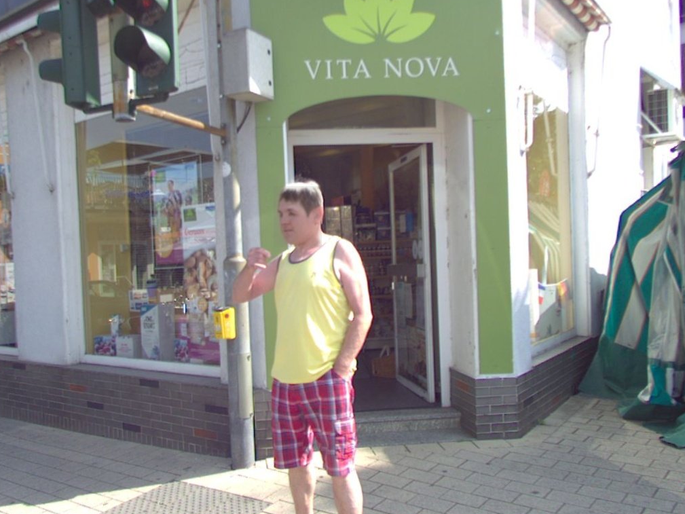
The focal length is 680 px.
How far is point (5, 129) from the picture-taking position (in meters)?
6.62

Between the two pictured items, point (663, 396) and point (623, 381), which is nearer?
point (663, 396)

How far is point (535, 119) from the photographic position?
5.14m

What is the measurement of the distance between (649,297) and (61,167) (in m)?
5.30

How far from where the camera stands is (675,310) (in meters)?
5.93

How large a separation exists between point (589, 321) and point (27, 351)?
18.3 feet

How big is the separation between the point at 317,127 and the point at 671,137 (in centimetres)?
628

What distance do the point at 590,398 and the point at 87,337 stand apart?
4578mm

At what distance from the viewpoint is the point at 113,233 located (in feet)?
21.0

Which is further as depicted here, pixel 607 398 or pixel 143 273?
pixel 143 273

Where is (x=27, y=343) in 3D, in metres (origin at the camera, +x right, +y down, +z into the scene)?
(-3.08, 0.82, 6.34)

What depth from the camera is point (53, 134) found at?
6.00m

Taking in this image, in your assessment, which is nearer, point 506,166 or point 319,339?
point 319,339

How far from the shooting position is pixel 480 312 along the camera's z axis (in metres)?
4.81

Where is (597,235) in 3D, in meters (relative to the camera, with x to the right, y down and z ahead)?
(2.53, -0.20, 7.11)

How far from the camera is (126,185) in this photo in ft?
21.4

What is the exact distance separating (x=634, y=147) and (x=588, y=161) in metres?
2.57

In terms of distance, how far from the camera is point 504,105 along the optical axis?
4.89 m

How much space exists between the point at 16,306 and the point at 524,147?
16.1 feet

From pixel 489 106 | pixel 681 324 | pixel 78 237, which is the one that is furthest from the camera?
pixel 78 237

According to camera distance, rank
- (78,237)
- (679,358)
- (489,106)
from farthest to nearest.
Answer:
(78,237), (679,358), (489,106)

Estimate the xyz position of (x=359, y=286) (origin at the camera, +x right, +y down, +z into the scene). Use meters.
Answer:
(0.07, 0.12, 2.99)

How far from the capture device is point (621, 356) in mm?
6160
